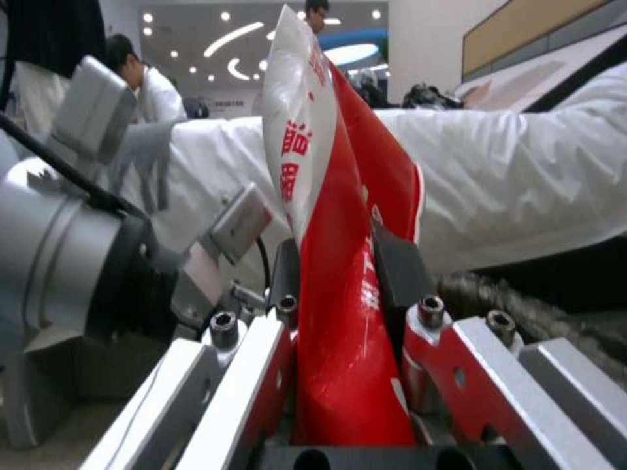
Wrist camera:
How far off is point (x=486, y=186) from point (x=206, y=217) in centimetres? A rough figure will do.
Answer: 53 cm
Distance of point (x=548, y=107) from the lens in centimetres? A rough figure will do.
Answer: 71 cm
What is the depth value of point (x=486, y=186) in centimetres? A rough figure will do.
Answer: 60 cm
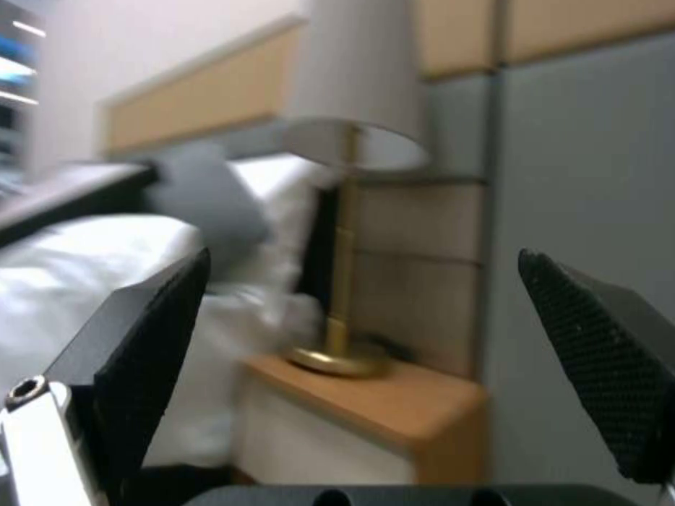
How far off is point (x=506, y=38) from point (x=594, y=42) in centimetres? A rough figure will do.
Answer: 14 cm
Distance of point (x=594, y=42) from the lens in centimetres? A rough figure will do.
Answer: 55 cm
What is the depth value of point (x=387, y=430) in centimetres? A rough figure will do.
Answer: 45 cm
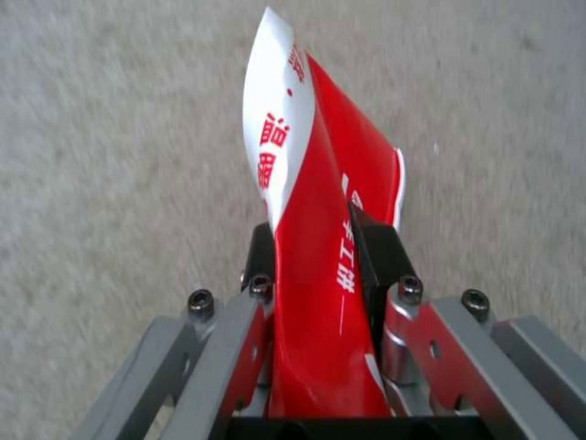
How far off is point (x=371, y=167) from point (x=560, y=41) in centimetres? A rough figure will do.
Answer: 25 cm
Distance of point (x=404, y=18) from the lens in centimetres? A rough figure will do.
Answer: 25 cm
What is the depth value of point (x=560, y=41) in centimetres? A rough figure will do.
Answer: 26 cm
